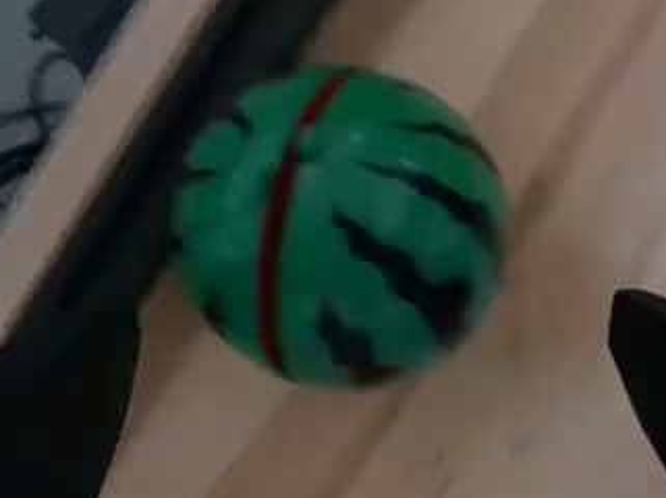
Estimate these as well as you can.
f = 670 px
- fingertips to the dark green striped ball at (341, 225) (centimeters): 2
